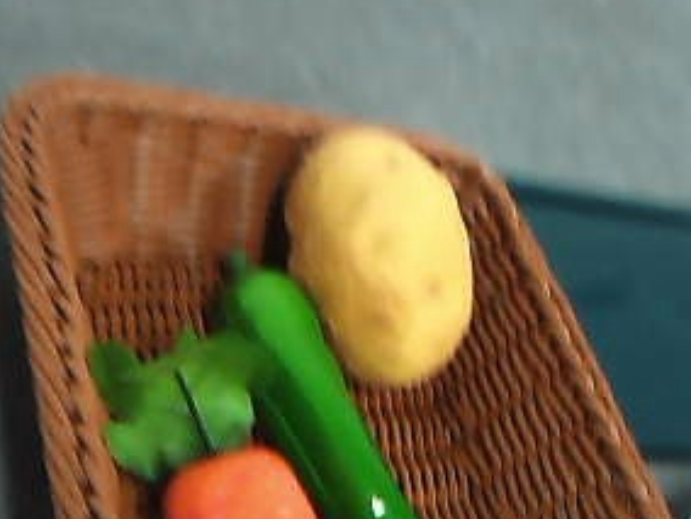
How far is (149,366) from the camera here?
0.316m

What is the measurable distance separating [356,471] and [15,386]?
0.113 metres

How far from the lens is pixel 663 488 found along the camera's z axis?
1.493ft

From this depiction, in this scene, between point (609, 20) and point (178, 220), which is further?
point (609, 20)

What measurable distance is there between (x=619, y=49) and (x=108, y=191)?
1.411ft

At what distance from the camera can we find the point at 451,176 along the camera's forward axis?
1.425 ft

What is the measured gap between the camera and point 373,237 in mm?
375

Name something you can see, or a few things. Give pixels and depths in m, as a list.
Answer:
- long green vegetable (324,410): 0.348 m

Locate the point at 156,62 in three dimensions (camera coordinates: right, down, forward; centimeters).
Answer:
(-8.2, -8.6, 50.0)

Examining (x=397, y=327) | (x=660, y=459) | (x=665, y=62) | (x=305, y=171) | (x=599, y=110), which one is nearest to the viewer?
(x=397, y=327)

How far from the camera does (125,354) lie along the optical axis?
0.312 m

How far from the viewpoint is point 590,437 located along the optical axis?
0.369 metres

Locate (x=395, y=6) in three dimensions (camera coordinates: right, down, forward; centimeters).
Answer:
(2.8, -13.9, 62.5)

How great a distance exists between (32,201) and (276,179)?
0.360 feet

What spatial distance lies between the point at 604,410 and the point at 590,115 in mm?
304

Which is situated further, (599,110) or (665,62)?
(665,62)

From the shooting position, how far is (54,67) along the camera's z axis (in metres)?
0.468

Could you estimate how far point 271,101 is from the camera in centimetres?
51.7
